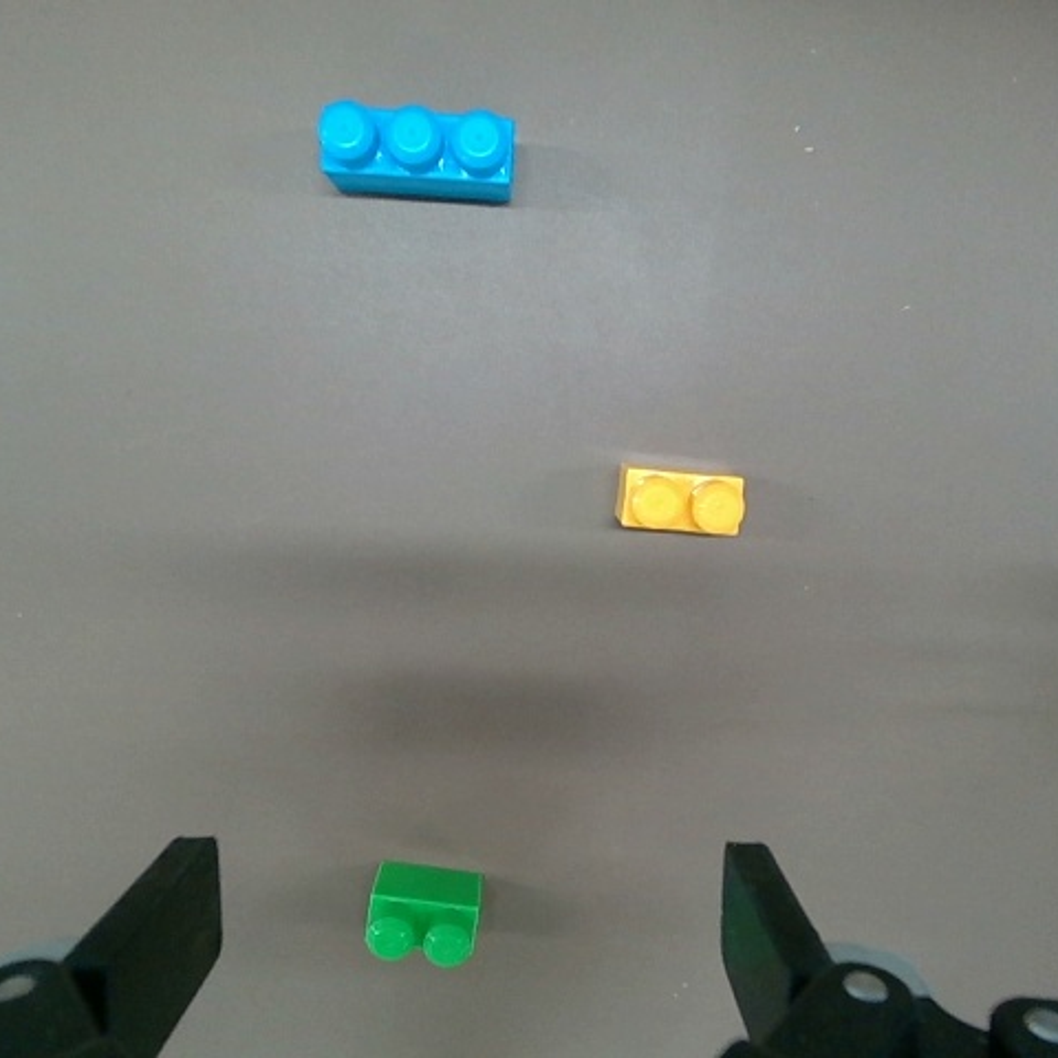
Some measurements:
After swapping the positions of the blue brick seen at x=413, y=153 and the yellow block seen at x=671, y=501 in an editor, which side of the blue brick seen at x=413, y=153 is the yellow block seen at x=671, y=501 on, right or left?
left
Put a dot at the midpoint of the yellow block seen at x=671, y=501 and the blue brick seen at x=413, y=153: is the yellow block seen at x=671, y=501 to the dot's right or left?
right
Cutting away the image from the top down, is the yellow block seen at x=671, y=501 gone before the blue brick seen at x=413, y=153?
no
